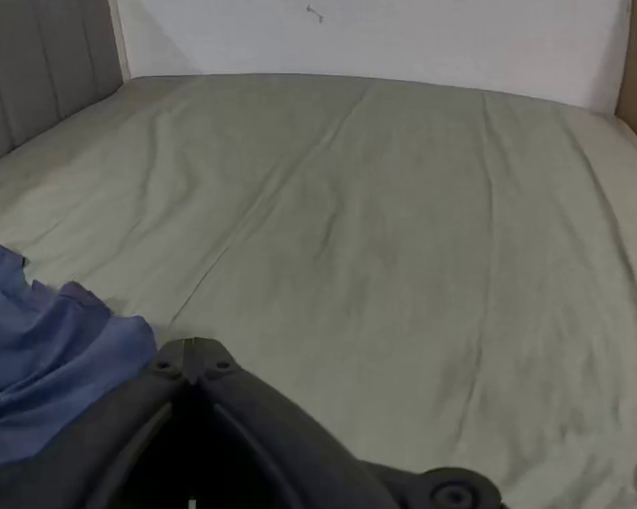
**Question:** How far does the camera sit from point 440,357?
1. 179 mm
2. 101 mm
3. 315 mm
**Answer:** 3

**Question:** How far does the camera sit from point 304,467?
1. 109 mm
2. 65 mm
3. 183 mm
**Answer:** 2

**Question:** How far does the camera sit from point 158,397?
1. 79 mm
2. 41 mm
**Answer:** 1

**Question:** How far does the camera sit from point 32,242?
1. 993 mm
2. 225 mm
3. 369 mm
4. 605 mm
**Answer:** 3

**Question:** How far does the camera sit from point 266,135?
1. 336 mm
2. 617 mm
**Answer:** 2

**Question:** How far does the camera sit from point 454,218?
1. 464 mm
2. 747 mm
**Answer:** 1

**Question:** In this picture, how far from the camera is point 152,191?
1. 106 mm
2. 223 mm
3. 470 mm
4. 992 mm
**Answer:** 3

